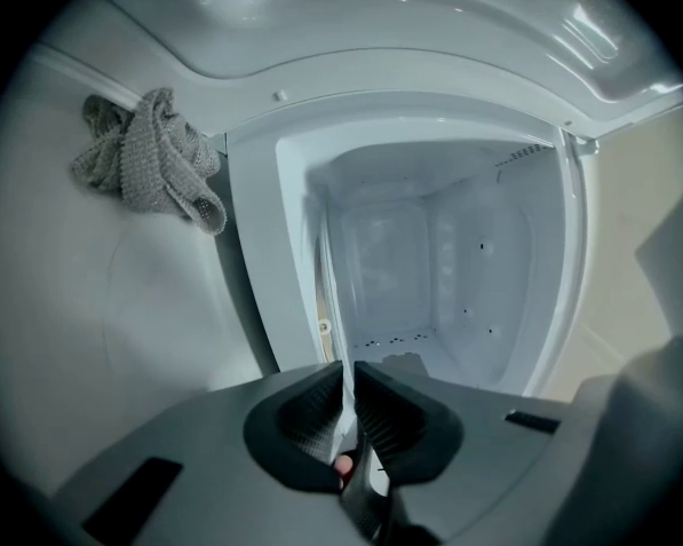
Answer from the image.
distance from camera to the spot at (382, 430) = 7.2 cm
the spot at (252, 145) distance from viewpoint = 7.0 cm
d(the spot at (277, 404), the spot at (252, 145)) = 11.8 cm
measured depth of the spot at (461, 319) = 24.8 cm
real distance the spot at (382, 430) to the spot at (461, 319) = 25.1 cm
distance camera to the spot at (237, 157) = 7.2 cm
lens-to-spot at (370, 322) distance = 35.6 cm
